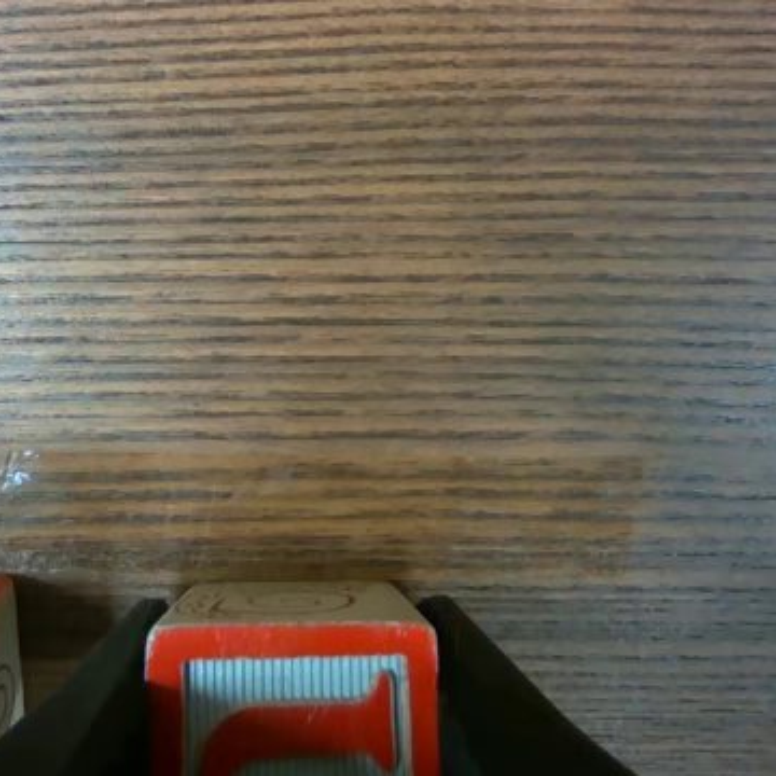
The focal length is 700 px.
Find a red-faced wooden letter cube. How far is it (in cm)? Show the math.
Location: (292, 649)
Edge pixels: (145, 680), (438, 680)
Apparent span = 438 - 145 = 293 px
Physical span ≈ 3.0 cm
Depth = focal length · physical span / apparent span = 700 · 3.0 / 293 = 7.2 cm
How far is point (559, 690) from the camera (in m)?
0.103
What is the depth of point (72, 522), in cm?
10.1
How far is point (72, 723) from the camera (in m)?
0.062
